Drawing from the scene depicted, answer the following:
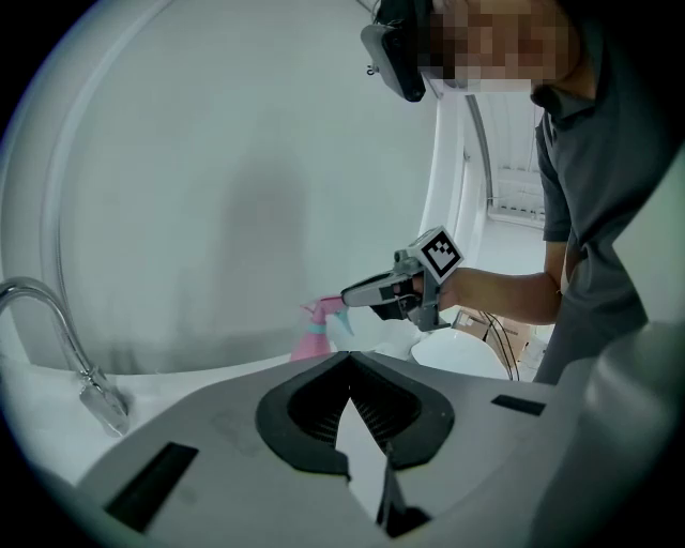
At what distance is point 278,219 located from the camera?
436 mm

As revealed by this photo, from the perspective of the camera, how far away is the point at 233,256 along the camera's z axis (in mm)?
380

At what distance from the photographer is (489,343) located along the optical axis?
1.765m

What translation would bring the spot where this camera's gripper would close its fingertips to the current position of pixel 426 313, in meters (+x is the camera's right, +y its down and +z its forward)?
(0.127, 0.011, 0.136)

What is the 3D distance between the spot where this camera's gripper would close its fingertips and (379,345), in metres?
1.106

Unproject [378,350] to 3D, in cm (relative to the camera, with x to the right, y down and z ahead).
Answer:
(24.0, 54.7, 107.5)

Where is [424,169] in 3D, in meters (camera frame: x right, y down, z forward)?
(0.512, -0.671, 0.872)

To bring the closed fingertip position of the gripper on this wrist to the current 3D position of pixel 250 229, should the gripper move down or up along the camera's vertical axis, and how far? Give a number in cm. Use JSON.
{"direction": "up", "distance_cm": 17.3}

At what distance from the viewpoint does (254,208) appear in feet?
1.248

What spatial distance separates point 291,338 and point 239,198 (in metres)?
0.506

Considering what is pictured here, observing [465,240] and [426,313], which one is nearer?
[426,313]

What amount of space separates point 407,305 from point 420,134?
1099 mm

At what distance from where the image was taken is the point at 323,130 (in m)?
0.425

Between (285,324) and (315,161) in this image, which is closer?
(315,161)

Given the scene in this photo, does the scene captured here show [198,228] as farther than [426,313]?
Yes

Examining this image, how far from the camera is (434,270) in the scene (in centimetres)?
22.0

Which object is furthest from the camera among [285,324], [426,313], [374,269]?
[374,269]

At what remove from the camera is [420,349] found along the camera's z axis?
3.117 ft

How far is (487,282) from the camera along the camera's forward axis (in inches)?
9.06

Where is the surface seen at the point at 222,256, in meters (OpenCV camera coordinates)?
(-0.317, -0.046, 0.359)

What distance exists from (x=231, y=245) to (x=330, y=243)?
325 mm

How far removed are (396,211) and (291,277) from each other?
62.2cm

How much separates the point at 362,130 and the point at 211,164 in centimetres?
54.9

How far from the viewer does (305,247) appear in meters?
0.521

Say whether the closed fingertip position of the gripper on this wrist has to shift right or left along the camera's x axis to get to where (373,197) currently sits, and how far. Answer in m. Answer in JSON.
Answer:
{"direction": "right", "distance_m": 0.114}

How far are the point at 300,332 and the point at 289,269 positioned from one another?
0.263m

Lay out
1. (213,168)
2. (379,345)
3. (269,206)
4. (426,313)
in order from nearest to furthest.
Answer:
(426,313), (213,168), (269,206), (379,345)
